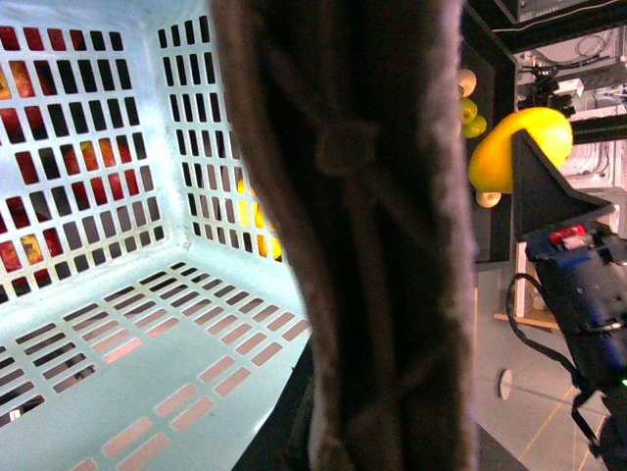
**In this picture, how far from the camera is point (94, 48)? A rough figure will do.**
27 cm.

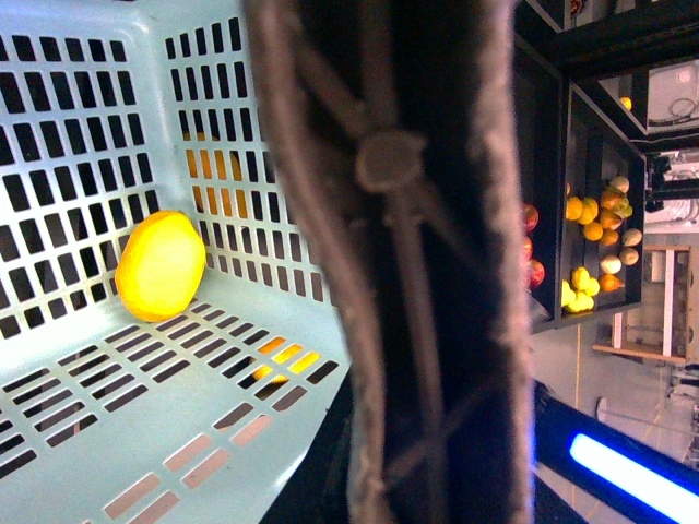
**In this picture, how far from the camera is the lemon at (160, 265)? A rough figure will do.**
30 cm.

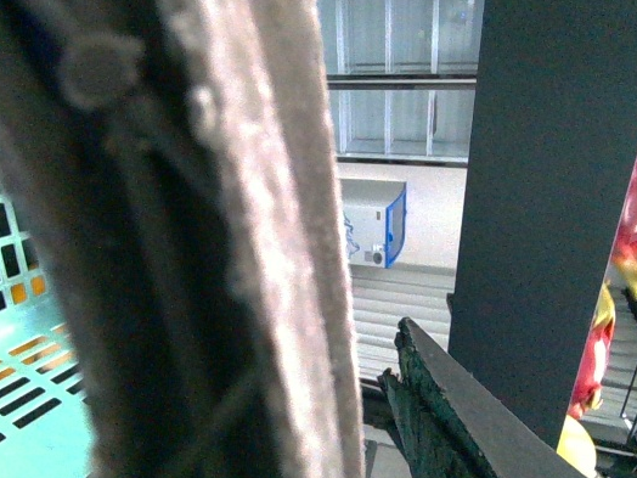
**In this picture, how far from the camera is point (437, 401)? A rough figure will do.**
8 cm.

